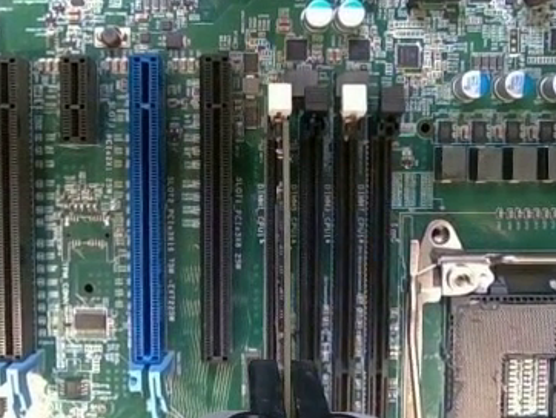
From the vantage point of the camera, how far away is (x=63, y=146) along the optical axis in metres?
0.180

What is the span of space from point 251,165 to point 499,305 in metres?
0.086

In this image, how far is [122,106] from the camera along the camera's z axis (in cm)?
18.0

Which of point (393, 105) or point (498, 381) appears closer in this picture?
point (393, 105)

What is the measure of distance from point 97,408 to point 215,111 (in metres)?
0.099

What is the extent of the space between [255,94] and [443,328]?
9.1cm

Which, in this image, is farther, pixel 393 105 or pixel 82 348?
pixel 82 348

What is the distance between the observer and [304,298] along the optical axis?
185 millimetres

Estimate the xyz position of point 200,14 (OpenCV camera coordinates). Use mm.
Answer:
(-23, -58, 179)

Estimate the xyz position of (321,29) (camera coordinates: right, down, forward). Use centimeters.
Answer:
(1.3, -5.3, 17.9)

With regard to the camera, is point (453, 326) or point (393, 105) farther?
point (453, 326)

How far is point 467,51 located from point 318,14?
4.7cm

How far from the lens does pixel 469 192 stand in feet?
0.613

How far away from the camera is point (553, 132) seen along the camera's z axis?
0.186m

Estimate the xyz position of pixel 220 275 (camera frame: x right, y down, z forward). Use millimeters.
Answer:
(-17, 20, 178)

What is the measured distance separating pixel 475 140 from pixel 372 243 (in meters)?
0.044

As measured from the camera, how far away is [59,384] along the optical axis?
0.607 ft

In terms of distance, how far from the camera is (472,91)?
0.176 metres

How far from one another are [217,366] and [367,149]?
8.1 centimetres

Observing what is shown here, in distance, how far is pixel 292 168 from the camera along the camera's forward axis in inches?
7.14

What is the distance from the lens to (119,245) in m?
0.183
